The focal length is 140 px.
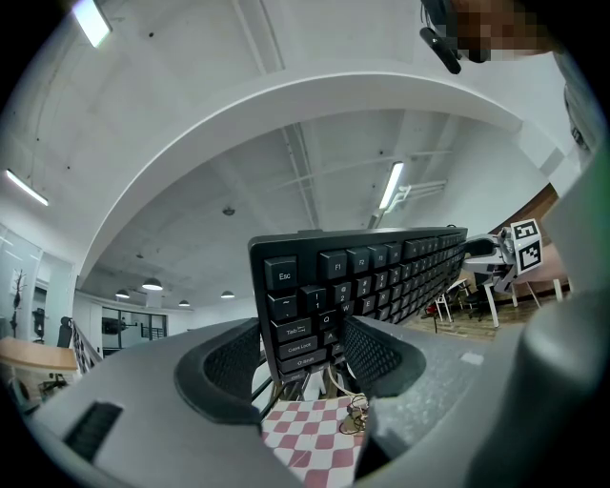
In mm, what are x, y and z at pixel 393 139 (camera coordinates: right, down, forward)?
(1614, -1923, 2045)

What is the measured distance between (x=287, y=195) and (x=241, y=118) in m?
2.501

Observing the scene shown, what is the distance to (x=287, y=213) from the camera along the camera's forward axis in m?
3.631

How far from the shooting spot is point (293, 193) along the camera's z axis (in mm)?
3070

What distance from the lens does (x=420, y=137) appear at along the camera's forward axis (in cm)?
196.1

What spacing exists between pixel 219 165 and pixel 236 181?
1.510ft

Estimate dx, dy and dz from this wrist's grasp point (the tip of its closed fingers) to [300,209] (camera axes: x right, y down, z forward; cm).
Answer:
(-9.4, -96.8, 348.3)

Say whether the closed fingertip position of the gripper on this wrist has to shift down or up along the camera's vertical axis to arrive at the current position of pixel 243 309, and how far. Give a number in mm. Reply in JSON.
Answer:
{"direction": "down", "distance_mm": 3236}

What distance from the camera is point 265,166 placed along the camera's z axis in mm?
2379

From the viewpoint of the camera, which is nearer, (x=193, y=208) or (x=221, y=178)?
(x=221, y=178)

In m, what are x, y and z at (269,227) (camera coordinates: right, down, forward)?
(-0.990, -0.514, 4.040)

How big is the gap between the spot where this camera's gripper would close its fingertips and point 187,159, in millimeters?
1176

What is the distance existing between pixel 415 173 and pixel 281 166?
3008 millimetres

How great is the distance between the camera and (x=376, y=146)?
2.186m

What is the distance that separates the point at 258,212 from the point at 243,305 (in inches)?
224.64

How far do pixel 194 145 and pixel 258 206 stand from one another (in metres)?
2.599

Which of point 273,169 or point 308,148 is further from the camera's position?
point 273,169

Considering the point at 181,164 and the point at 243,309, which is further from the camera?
the point at 243,309

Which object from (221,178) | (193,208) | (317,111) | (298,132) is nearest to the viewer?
(317,111)

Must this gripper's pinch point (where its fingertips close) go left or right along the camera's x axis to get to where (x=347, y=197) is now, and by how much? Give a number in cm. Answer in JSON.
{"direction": "right", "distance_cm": 106.4}

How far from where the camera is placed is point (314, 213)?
3784 millimetres

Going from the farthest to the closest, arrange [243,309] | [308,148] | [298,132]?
[243,309], [308,148], [298,132]

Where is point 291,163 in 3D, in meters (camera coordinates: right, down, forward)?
(-0.234, -1.488, 2.422)

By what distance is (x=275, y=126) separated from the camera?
70.4 centimetres

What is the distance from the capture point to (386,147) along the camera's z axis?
220.2 centimetres

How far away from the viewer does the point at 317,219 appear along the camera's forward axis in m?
4.063

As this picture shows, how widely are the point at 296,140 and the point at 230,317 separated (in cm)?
789.1
